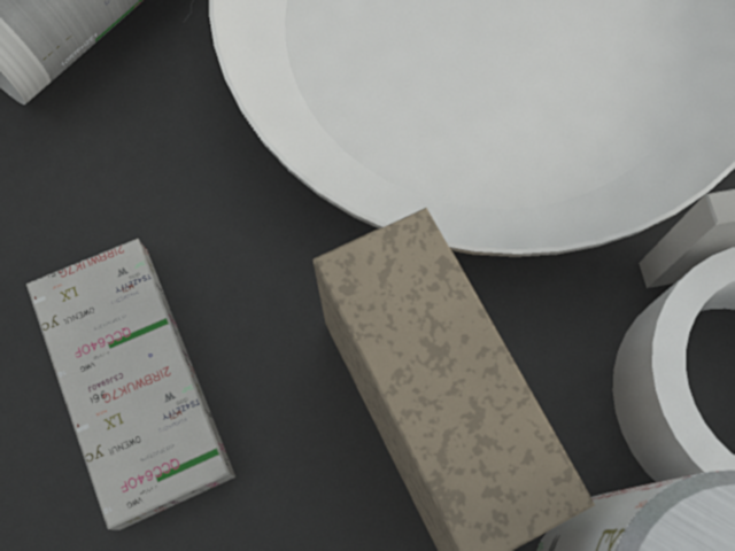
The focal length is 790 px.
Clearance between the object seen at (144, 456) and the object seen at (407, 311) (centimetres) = 5.8
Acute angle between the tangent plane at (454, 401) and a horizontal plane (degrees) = 0
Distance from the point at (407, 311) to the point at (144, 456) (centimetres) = 12.4
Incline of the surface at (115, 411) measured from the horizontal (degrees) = 0
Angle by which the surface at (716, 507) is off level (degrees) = 0
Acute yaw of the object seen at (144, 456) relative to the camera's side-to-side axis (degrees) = 66
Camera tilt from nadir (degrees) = 19
